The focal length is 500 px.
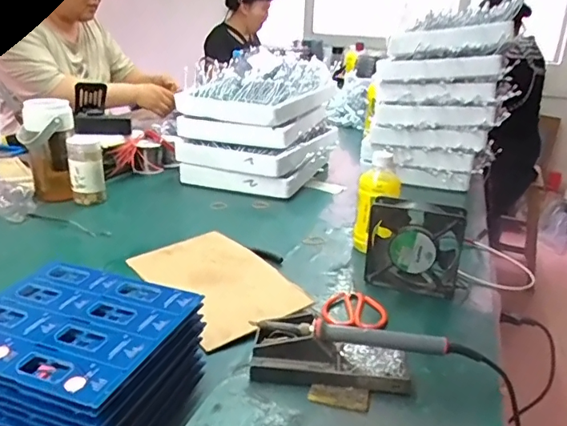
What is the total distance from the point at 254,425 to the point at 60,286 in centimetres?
24.2

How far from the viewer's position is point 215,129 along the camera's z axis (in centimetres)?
106.7

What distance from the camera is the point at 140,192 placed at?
1124mm

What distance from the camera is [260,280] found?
0.679 metres

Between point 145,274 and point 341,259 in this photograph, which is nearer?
point 145,274

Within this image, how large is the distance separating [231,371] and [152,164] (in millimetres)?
729

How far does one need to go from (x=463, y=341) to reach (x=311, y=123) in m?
0.686

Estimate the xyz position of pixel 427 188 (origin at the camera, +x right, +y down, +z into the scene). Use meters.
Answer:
(0.326, -0.055, 1.133)

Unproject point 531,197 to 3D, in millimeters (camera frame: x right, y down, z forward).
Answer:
(1105, -70, 2228)

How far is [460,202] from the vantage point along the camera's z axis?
3.676 feet

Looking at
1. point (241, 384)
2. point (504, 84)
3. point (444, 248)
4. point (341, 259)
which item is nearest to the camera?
point (241, 384)

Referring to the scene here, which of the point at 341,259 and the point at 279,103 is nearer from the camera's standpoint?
the point at 341,259

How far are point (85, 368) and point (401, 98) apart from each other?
34.92 inches

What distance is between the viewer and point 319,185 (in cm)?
116.0

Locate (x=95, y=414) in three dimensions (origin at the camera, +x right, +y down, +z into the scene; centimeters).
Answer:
(-13.8, 14.8, 36.8)

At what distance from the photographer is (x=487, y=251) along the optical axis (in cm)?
80.8

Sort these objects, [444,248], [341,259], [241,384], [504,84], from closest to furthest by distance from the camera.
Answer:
1. [241,384]
2. [444,248]
3. [341,259]
4. [504,84]

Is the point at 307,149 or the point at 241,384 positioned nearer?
the point at 241,384

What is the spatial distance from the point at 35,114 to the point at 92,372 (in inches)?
25.48

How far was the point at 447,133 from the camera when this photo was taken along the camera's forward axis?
3.526 ft

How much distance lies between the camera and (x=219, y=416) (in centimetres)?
46.6

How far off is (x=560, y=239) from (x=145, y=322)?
102.84 inches

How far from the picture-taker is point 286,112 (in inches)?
39.46
